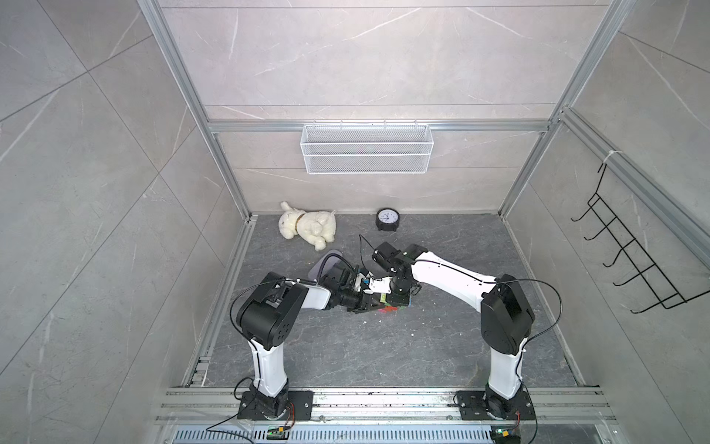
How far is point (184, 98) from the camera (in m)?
0.844
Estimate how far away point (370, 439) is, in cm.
71.0
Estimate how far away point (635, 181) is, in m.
0.646
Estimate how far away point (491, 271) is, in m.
1.034
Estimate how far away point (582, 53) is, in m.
0.785
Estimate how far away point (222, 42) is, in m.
0.762
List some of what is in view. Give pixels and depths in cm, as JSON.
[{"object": "cream plush dog toy", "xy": [316, 228], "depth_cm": 103.0}, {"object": "black round clock", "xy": [387, 219], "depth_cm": 117.8}]
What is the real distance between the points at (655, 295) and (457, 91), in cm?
73.8
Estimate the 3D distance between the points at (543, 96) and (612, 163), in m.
0.319
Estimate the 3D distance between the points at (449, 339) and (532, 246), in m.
0.553
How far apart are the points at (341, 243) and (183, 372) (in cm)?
68.2
